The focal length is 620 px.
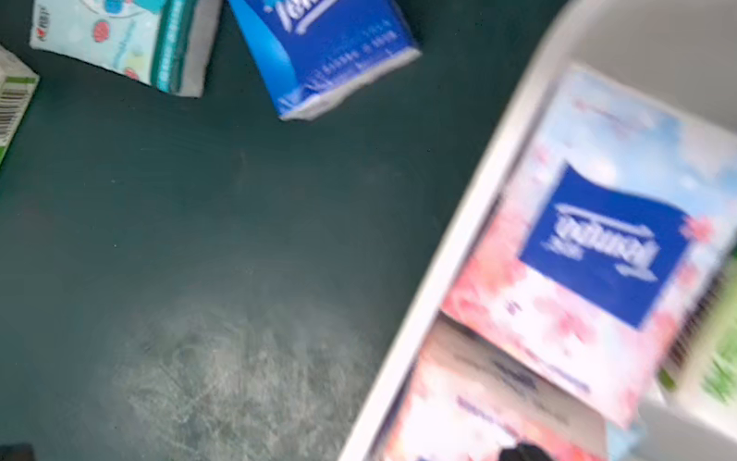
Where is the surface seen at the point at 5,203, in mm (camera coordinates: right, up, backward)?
(-179, 11, -278)

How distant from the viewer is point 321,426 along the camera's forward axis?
26.7 cm

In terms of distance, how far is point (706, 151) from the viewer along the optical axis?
171mm

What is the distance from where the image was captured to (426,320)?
0.187 m

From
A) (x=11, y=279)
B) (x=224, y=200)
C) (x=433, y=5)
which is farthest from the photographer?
(x=11, y=279)

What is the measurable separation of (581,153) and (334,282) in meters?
0.113

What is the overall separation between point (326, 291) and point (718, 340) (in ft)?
0.422

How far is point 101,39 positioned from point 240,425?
162 mm

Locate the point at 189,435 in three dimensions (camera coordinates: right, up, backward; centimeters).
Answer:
(-8.1, -8.3, -27.8)

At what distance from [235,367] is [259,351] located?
1.3cm

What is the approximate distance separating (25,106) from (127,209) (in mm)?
70

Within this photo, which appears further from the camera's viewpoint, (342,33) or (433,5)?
(433,5)

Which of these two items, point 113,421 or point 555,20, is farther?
point 113,421

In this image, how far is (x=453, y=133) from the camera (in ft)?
0.789

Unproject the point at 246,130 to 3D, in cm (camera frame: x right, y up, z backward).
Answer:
(-5.2, 3.9, -25.3)

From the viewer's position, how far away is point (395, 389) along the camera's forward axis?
0.193 metres

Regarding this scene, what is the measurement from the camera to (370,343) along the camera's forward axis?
258 millimetres

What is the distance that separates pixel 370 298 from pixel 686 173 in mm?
119

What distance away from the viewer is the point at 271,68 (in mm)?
216

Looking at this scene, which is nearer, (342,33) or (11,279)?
(342,33)

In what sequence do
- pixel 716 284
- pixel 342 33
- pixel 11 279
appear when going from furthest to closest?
pixel 11 279 → pixel 342 33 → pixel 716 284

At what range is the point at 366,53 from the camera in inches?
8.29

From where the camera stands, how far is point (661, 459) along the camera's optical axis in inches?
9.62
